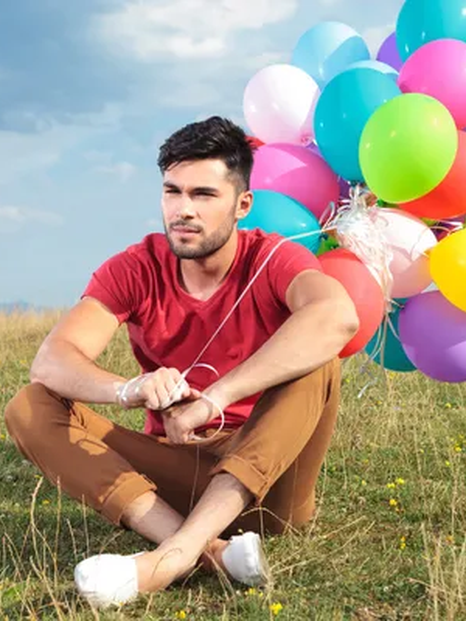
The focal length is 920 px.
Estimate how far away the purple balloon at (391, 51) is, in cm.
650.8
